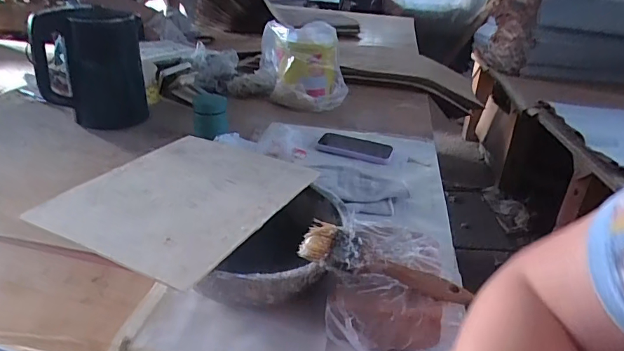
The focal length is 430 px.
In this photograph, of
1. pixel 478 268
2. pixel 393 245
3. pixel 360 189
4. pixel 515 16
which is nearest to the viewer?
pixel 393 245

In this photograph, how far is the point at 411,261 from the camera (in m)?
0.468

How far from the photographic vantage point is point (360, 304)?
42.3cm

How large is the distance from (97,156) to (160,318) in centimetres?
46.5

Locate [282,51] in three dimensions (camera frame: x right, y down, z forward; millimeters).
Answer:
(-76, -315, 1092)

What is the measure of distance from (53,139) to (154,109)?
0.241m

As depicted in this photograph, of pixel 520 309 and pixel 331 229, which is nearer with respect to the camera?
pixel 520 309

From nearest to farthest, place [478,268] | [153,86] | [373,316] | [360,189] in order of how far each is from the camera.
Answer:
[373,316], [360,189], [153,86], [478,268]

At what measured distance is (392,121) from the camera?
1074 mm

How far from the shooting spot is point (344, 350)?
1.416 feet

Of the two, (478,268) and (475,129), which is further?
(475,129)

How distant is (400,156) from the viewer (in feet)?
2.841

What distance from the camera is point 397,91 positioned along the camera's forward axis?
1267 millimetres

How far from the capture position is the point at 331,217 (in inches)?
21.81

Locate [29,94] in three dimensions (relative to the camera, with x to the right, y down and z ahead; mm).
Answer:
(-689, -197, 1044)

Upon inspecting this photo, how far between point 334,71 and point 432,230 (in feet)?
1.977

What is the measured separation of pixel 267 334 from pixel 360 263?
12.4 cm

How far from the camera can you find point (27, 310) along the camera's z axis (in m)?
0.465

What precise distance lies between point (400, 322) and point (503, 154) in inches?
70.70

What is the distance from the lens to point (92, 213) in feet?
1.576

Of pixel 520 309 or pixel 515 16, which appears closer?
pixel 520 309

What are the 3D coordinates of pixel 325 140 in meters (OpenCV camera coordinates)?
(0.029, -0.073, 0.907)
